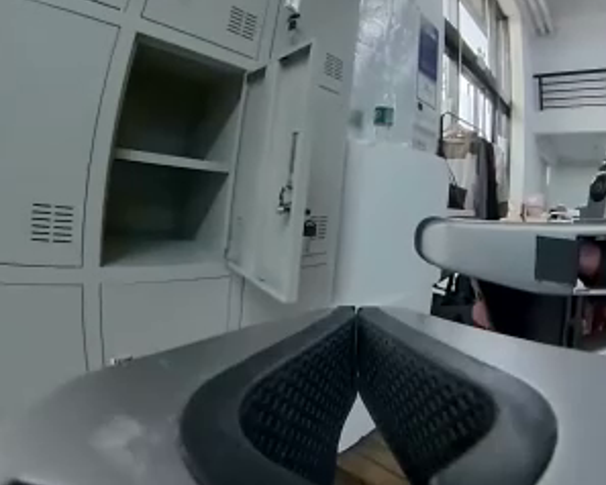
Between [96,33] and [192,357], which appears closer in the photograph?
[192,357]

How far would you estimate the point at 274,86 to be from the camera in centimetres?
51.3

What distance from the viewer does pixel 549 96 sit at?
4669mm

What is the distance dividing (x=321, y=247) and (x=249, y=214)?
30.8 cm

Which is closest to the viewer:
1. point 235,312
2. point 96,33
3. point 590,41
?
point 96,33

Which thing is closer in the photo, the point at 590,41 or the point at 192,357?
the point at 192,357

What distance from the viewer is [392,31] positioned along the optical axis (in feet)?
3.16

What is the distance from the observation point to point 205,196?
2.583 feet

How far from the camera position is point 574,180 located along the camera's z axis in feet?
15.68

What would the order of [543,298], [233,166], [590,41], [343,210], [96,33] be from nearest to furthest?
[543,298] → [96,33] → [233,166] → [343,210] → [590,41]

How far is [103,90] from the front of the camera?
1.446ft

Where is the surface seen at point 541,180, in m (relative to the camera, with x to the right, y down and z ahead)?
(4.892, -1.040, 5.152)

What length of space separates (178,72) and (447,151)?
84.09 inches

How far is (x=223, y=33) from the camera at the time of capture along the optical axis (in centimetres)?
53.8

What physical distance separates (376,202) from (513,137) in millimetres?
5343

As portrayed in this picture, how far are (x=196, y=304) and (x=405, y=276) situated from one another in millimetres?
667

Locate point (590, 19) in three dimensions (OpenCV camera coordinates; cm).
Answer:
(600.1, -429.2, 358.1)

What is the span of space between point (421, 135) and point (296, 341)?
2190mm

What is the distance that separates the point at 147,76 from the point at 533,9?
7.38m

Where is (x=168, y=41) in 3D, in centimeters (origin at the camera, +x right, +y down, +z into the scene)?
(-26.8, -35.9, 48.0)

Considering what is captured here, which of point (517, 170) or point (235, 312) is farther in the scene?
point (517, 170)

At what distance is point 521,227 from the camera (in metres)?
0.12

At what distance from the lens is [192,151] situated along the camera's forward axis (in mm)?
866
